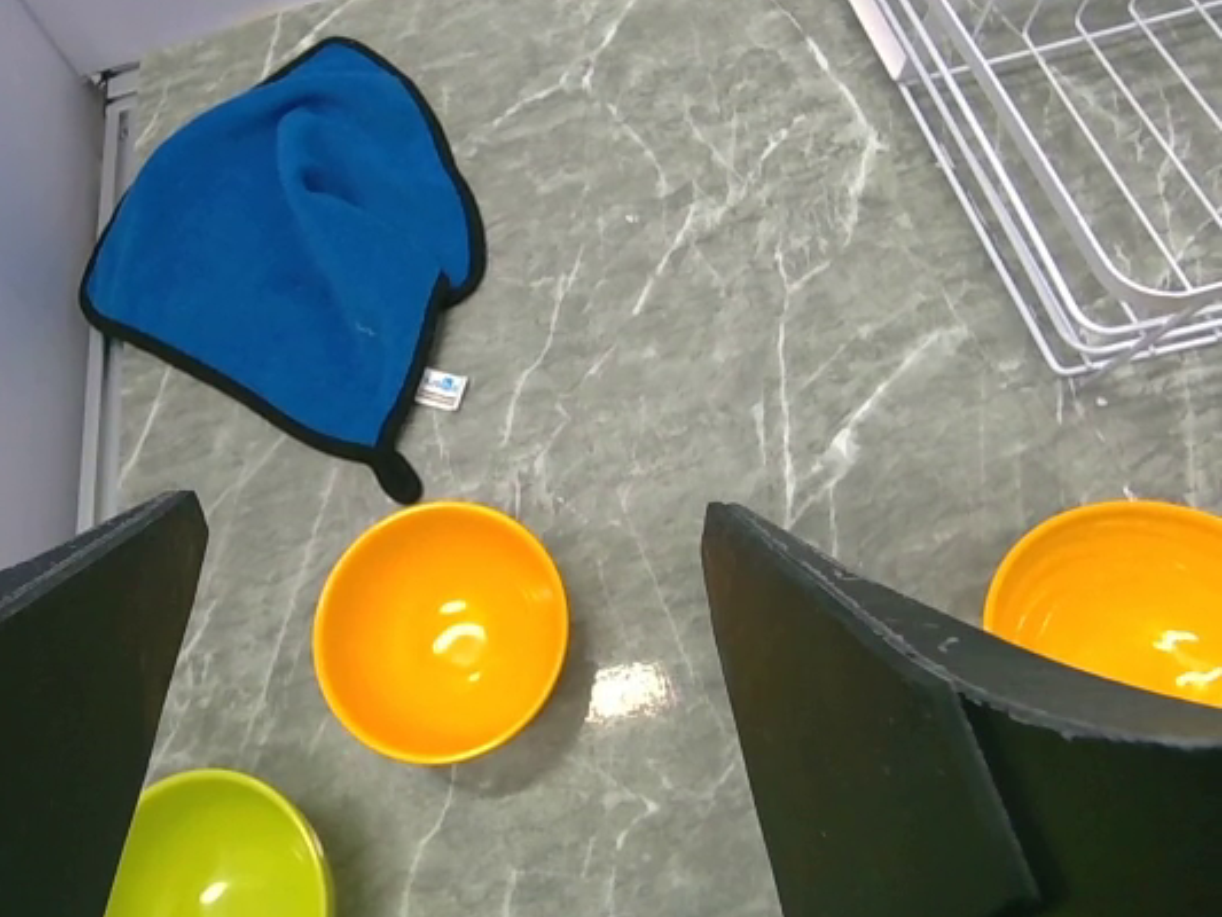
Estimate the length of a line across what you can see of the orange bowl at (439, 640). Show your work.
Real span ≈ 11.0 cm
Edge pixels: (440, 503), (440, 762)
Span in the image = 762 - 503 = 259 px
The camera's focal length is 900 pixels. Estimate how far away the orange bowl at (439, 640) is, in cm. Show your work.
Depth = focal length × real span / span in the image = 900 × 11.0 / 259 = 38.2 cm
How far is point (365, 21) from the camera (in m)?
0.654
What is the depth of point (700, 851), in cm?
37.6
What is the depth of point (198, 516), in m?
0.151
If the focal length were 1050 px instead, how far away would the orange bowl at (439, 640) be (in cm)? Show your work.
Depth = focal length × real span / span in the image = 1050 × 11.0 / 259 = 44.6 cm
